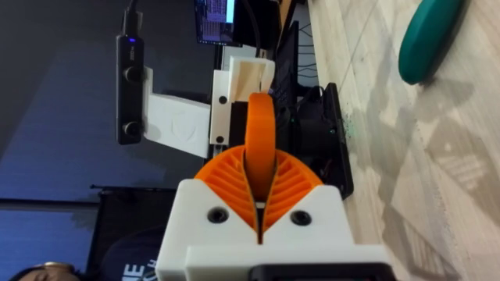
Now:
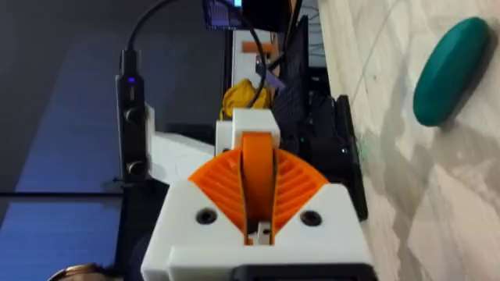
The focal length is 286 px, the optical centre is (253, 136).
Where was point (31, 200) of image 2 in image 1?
out of view
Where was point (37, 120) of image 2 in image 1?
[14, 121]
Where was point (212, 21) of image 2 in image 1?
[203, 36]
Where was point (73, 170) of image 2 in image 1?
[48, 175]
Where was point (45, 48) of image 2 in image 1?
[31, 50]
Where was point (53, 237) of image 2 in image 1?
[18, 245]
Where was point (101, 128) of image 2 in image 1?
[82, 133]
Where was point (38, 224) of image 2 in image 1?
[3, 230]
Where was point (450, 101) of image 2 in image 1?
[431, 53]
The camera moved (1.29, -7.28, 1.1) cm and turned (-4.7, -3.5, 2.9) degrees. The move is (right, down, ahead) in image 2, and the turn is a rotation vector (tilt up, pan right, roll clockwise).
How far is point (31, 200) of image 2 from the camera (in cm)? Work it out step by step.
Match in image 1: out of view, so can't triangulate
Depth ≈ 184.4 cm
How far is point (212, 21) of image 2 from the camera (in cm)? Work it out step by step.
Match in image 1: (203, 36)
Lens distortion: small
Corrected for the turn = (203, 36) rotated by (4.7, 3.5, -2.9) degrees = (214, 12)
Shift in y = 12 - 21 = -9 px, too small to triangulate
Depth ≈ 179.5 cm
